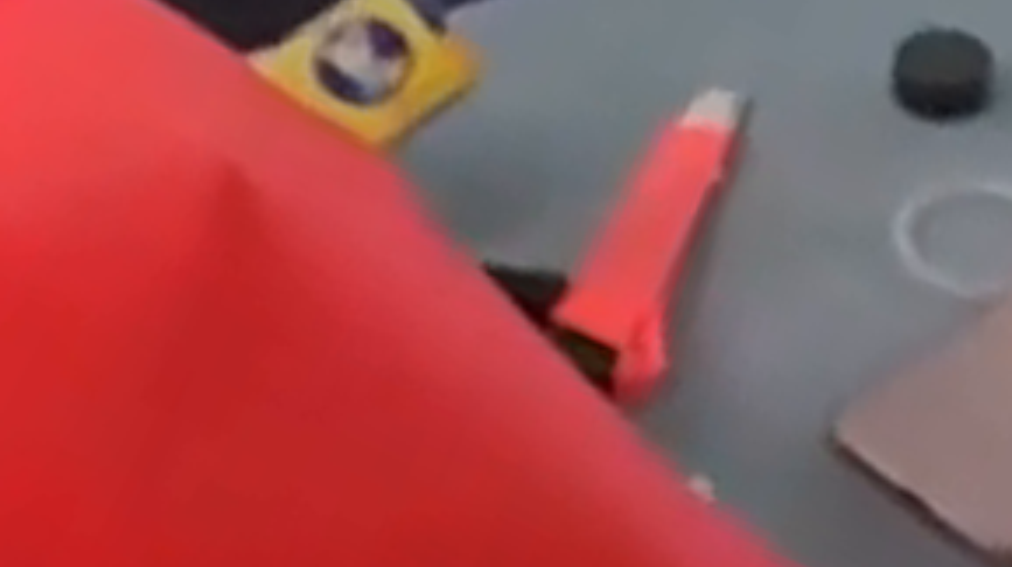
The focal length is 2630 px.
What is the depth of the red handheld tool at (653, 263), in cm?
79.9
